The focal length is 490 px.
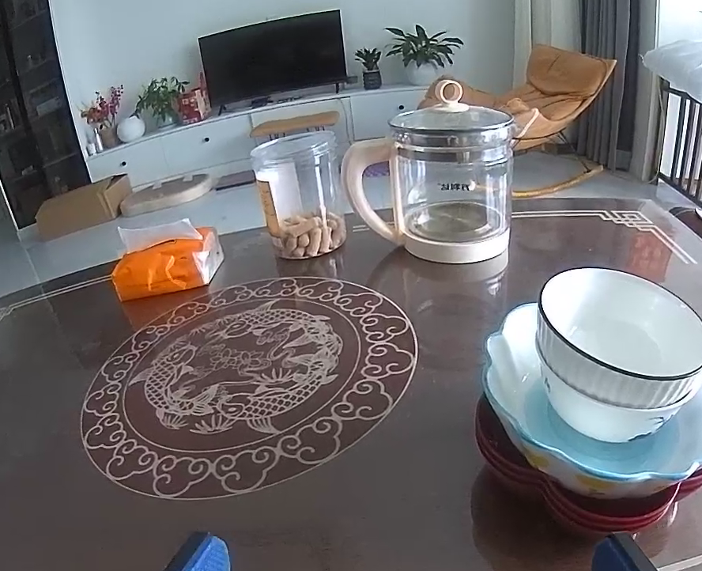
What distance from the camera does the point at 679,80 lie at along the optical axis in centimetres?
148.0

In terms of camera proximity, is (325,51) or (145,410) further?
(325,51)

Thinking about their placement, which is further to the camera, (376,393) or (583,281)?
(376,393)

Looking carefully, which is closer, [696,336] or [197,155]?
[696,336]

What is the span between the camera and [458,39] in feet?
8.850

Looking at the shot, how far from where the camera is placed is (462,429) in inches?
14.43

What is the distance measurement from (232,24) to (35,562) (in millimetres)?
3053

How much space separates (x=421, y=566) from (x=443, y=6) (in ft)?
10.064

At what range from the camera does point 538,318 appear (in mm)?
267

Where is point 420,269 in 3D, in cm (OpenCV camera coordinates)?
(8.4, -2.1, 59.9)

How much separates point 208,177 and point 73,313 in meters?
2.282

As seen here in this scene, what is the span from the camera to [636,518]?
0.711ft

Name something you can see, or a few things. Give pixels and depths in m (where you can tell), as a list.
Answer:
- light-blue scalloped bowl [678, 432]: 0.244 m
- orange tissue pack [168, 262]: 0.634 m
- dark wooden table [322, 540]: 0.297 m
- glass kettle [453, 183]

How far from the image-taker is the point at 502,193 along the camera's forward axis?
581mm

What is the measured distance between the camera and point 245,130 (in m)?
2.861

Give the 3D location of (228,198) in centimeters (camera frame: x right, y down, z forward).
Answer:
(-68.4, -50.6, 266.6)

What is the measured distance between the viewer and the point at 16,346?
2.049ft

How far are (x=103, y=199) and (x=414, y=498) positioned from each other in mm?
2948
